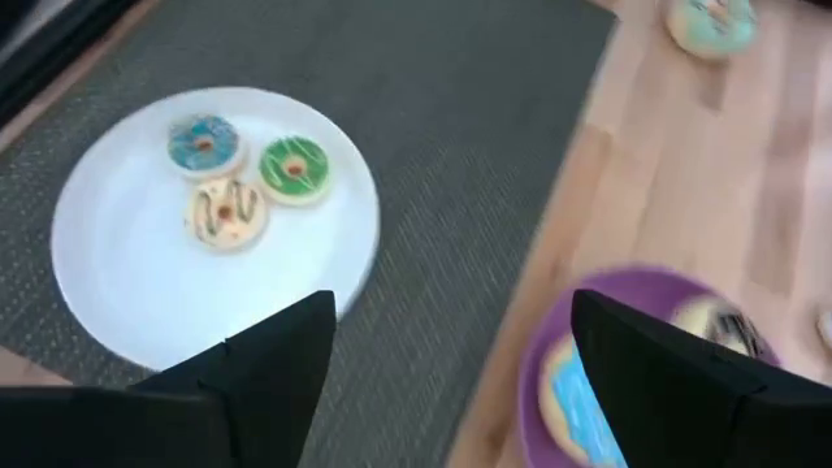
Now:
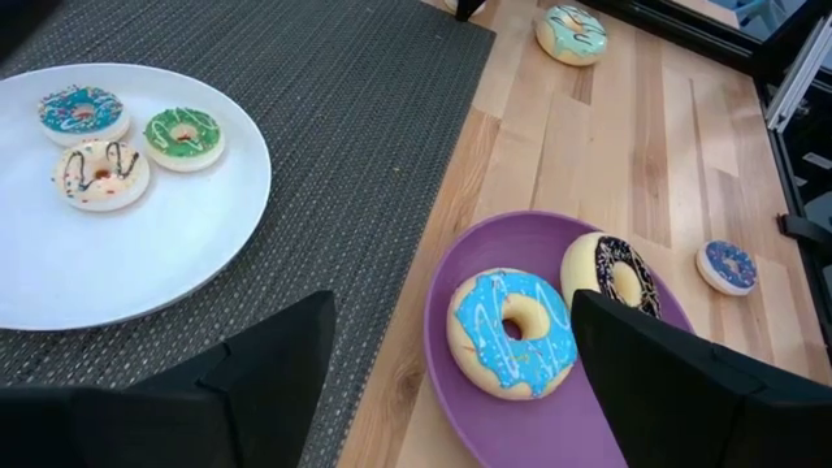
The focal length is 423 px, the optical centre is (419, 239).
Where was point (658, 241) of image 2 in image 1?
[775, 291]
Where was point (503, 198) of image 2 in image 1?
[608, 236]
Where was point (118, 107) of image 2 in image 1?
[235, 139]
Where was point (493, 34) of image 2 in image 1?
[614, 19]
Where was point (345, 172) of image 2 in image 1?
[446, 203]
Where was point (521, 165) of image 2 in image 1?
[632, 195]
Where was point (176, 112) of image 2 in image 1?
[287, 143]
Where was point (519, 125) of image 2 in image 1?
[634, 143]
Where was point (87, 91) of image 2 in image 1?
[207, 122]
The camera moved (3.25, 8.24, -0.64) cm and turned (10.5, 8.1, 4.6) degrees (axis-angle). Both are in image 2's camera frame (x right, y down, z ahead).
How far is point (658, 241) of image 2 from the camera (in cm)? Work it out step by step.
Match in image 1: (775, 291)
Lens distortion: small
Corrected for the turn = (775, 291) rotated by (-10.5, -8.1, -4.6) degrees = (698, 338)
Disparity in y = 338 - 241 = 97 px
Pixels from centre = 338 - 239 = 99 px
Depth = (focal length * move down - pixels from centre * move ahead) / disparity = (423 * 8.24 - 99 * (-0.64)) / 97 = (3485.52 - (-63.36)) / 97 = 3548.88 / 97 = 36.6 cm
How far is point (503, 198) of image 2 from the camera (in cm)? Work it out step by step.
Match in image 1: (608, 236)
Lens distortion: small
Corrected for the turn = (608, 236) rotated by (-10.5, -8.1, -4.6) degrees = (544, 300)
Disparity in y = 300 - 198 = 102 px
Pixels from centre = 300 - 239 = 61 px
Depth = (focal length * move down - pixels from centre * move ahead) / disparity = (423 * 8.24 - 61 * (-0.64)) / 102 = (3485.52 - (-39.04)) / 102 = 3524.56 / 102 = 34.6 cm
